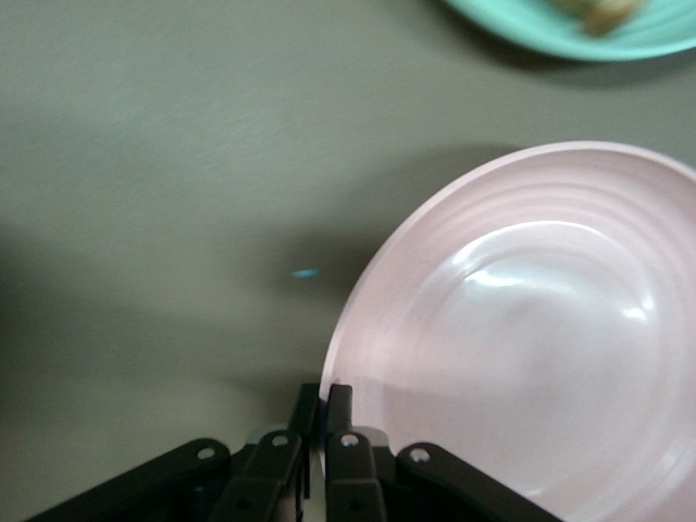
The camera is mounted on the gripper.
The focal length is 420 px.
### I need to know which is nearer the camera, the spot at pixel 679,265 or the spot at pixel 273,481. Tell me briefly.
the spot at pixel 273,481

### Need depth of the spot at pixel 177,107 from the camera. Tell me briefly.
I'd estimate 177 millimeters.

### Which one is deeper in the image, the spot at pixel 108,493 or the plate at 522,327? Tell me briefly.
Farther: the plate at 522,327

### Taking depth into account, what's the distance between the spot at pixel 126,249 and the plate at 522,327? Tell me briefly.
About 182 millimeters apart.

